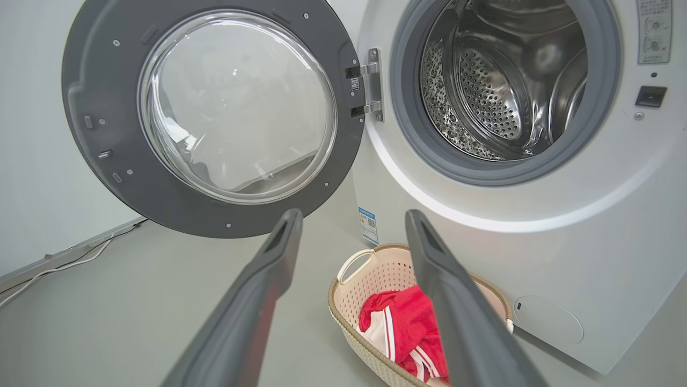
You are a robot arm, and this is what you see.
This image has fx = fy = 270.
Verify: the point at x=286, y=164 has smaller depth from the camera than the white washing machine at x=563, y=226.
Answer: Nope
